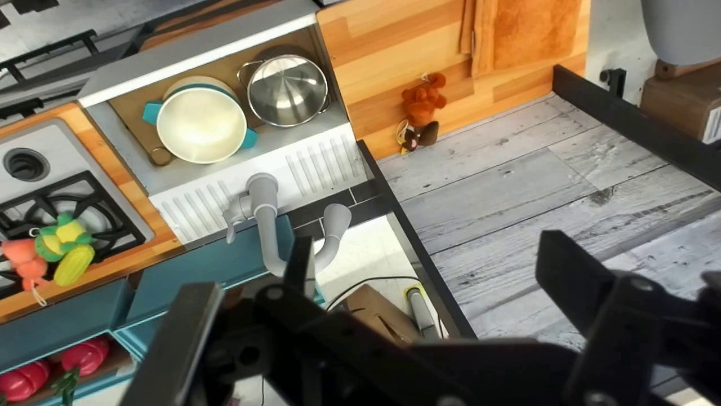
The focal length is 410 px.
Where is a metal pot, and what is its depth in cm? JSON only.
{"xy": [288, 89], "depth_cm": 64.0}
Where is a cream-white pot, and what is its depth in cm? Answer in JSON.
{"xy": [201, 126], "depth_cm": 65.9}
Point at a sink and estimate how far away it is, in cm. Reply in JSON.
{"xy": [197, 52], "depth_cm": 56.2}
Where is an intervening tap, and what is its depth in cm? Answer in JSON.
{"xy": [270, 226], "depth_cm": 57.6}
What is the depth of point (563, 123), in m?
0.643
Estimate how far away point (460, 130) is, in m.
0.681
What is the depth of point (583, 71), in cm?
67.5
